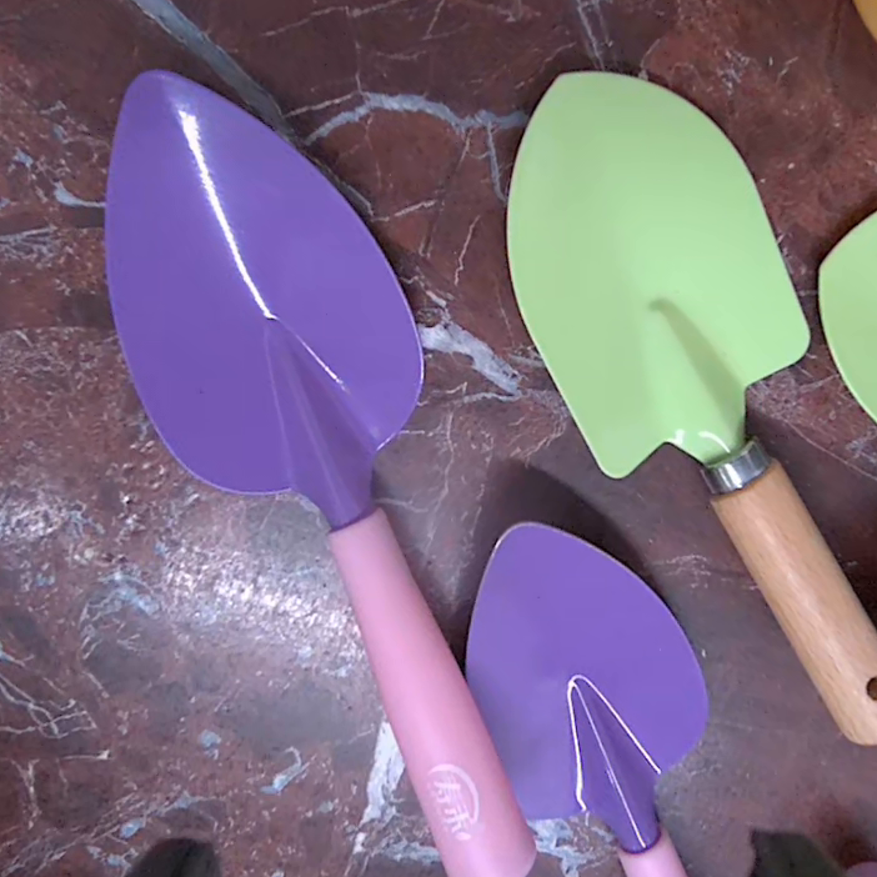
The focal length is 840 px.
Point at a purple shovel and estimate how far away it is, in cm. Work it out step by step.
Position in the image: (255, 291)
Edge pixels: (137, 77), (531, 864)
Apparent size = √((531 - 137)² + (864 - 77)²) = 880 px
True size ≈ 21.0 cm
Distance from the camera = focal length · true size / apparent size = 840 · 21.0 / 880 = 20.0 cm
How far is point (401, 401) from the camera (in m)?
0.226
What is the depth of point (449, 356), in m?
0.232
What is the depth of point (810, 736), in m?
0.277
